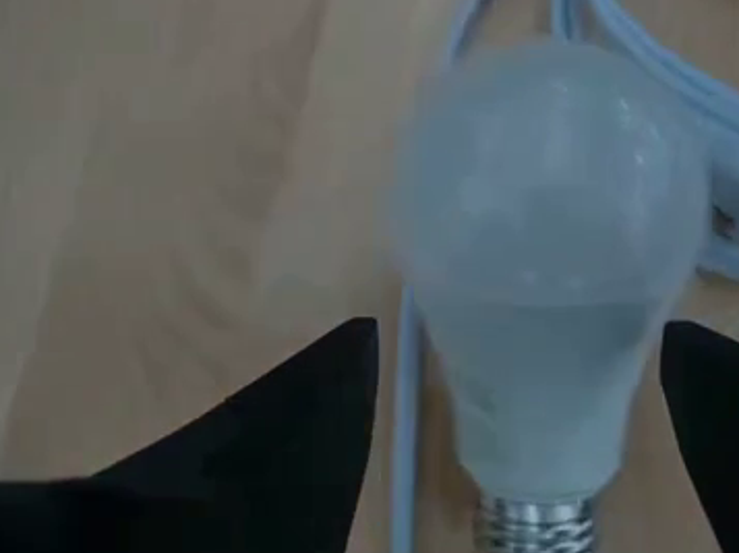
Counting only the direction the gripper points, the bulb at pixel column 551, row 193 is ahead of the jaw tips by 1.0 cm.
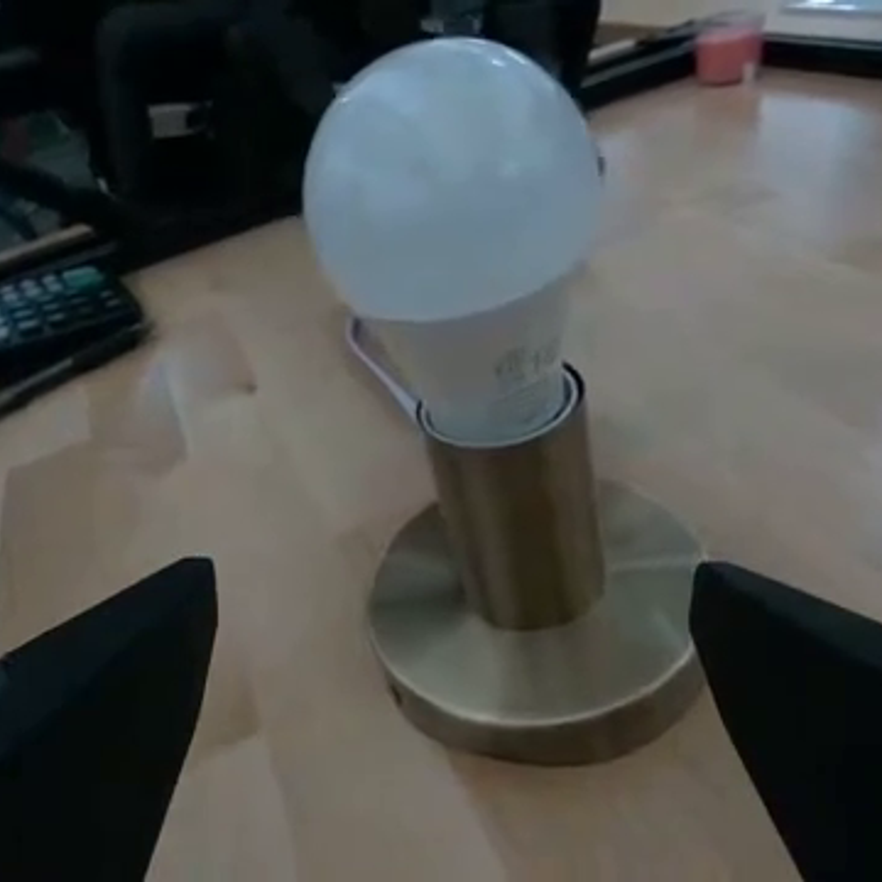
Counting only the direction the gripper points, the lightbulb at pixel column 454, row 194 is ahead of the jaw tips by 5.4 cm.
